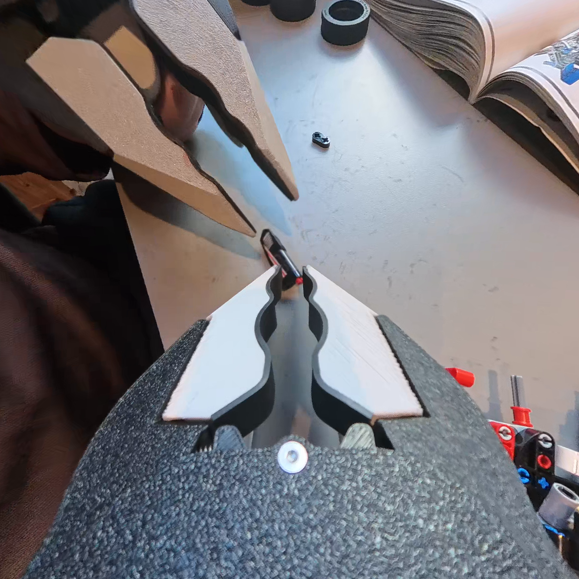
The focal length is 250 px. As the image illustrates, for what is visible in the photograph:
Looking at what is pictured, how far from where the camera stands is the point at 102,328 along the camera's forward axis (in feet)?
0.721

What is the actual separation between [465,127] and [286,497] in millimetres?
261

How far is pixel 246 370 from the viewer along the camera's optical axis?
0.245 ft

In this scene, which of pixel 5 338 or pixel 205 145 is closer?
pixel 5 338

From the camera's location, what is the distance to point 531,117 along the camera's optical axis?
175 millimetres

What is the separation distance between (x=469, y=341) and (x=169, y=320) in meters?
0.182

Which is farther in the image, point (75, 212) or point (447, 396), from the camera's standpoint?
point (75, 212)

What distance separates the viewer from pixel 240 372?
0.074 metres

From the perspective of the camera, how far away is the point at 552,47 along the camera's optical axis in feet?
0.572

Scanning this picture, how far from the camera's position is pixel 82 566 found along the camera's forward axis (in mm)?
38

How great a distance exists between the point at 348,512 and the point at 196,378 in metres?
0.049

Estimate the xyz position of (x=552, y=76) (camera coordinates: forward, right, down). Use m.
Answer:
(0.162, 0.169, -0.136)

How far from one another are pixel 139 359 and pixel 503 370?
0.909ft

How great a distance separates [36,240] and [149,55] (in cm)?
22.0

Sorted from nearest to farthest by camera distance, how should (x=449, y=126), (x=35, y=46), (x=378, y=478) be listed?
(x=378, y=478) → (x=35, y=46) → (x=449, y=126)

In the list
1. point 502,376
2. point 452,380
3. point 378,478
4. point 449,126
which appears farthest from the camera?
point 449,126

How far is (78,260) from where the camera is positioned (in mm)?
251

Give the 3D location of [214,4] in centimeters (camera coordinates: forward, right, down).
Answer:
(10.3, -2.9, -11.2)

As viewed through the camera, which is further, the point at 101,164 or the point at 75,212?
the point at 75,212

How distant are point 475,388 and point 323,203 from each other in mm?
148

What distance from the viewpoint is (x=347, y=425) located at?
0.068 meters

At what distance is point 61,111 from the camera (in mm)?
102

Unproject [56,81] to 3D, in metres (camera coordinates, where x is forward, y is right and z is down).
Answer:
(0.101, -0.089, -0.079)
